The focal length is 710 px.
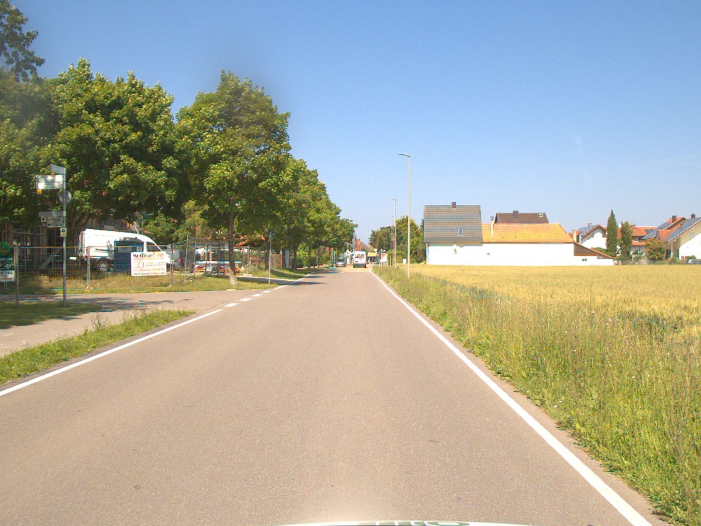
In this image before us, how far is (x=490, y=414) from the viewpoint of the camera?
7061 mm

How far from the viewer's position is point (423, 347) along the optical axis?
483 inches

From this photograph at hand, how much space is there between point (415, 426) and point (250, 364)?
4239 millimetres

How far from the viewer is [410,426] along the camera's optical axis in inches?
253

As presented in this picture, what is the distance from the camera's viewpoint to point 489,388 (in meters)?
8.55

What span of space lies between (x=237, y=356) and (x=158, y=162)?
28084 mm

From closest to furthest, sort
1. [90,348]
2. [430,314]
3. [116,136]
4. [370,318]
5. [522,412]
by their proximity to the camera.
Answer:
1. [522,412]
2. [90,348]
3. [370,318]
4. [430,314]
5. [116,136]

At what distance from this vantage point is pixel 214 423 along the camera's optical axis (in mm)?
6593

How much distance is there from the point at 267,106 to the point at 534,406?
32.1m

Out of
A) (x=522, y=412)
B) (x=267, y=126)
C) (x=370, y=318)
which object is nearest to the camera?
(x=522, y=412)

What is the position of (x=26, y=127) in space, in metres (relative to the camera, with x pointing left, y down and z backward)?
(14.21, -5.67, -31.57)

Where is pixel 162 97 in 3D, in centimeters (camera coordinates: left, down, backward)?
(897, -750, -3408)

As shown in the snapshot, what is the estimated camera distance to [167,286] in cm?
3203

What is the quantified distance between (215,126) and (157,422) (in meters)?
34.6

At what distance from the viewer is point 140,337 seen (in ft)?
43.9

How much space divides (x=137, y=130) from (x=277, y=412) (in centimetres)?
2844

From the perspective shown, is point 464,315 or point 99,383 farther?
point 464,315

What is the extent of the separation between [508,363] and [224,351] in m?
4.70

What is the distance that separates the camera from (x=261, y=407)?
7.35 metres

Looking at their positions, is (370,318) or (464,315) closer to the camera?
(464,315)

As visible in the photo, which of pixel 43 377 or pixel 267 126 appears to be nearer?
pixel 43 377

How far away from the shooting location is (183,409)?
7.15 meters

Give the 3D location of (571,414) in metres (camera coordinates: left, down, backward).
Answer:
(-2.08, 1.35, -6.60)
